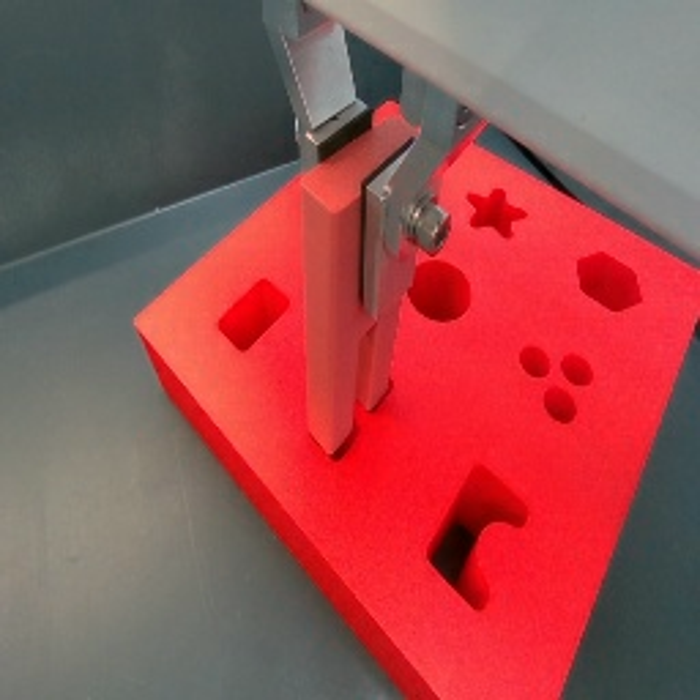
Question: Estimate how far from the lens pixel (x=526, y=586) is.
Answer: 16.2 cm

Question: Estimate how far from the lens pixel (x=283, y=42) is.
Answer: 11.2 cm

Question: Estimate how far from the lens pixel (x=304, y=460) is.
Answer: 18.8 cm

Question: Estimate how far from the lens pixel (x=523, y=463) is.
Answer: 18.6 cm

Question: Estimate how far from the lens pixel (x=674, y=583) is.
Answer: 20.8 cm

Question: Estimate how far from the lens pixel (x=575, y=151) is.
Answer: 6.8 cm

